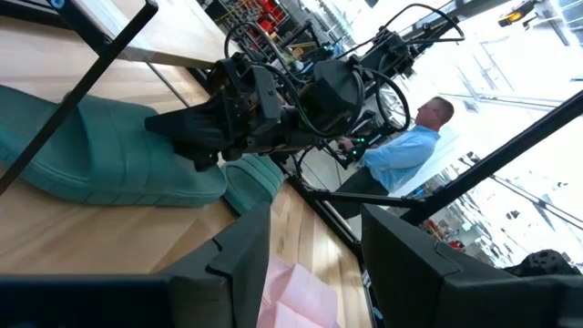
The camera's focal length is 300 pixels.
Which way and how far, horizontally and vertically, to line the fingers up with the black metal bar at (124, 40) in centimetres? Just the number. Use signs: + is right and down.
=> -10.4, -6.5
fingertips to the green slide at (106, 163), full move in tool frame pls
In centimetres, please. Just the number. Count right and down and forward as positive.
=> -16.5, 2.5, 12.9
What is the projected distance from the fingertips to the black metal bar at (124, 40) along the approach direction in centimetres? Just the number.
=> 7.8
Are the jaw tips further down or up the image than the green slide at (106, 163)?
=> down
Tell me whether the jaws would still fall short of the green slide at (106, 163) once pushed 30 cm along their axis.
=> no
